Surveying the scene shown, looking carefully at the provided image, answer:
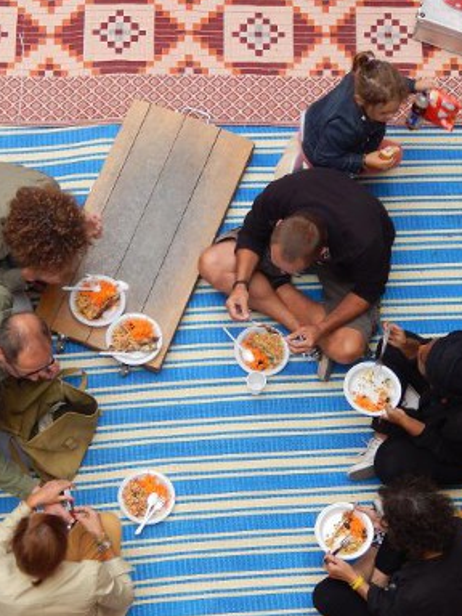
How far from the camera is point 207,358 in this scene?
531 cm

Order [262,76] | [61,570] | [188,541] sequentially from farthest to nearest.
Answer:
[262,76]
[188,541]
[61,570]

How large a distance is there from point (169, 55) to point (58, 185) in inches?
48.4

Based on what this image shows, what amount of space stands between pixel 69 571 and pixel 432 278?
2628 mm

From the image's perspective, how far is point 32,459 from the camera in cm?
494

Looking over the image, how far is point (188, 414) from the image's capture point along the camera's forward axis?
205 inches

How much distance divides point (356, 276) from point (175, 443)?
4.21ft

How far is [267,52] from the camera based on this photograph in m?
6.05

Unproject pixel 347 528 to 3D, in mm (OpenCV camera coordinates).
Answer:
(590, 1118, 4952)

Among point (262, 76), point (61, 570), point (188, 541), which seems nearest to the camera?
point (61, 570)

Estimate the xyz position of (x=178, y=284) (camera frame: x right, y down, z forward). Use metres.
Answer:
(-0.28, -0.13, 5.35)

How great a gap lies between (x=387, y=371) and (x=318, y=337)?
406 millimetres

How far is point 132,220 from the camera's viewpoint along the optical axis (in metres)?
5.42

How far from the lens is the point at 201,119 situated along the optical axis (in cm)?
578

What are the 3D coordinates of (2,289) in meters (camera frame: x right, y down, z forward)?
(-1.10, -0.09, 4.72)

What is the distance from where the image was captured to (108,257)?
5.36 metres

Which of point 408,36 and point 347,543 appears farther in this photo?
point 408,36

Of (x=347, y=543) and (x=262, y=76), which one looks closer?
(x=347, y=543)

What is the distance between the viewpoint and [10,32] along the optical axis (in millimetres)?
5960

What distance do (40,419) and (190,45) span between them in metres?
2.50

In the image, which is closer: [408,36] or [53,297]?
[53,297]

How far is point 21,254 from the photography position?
4.64 m

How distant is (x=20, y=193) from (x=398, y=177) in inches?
89.0
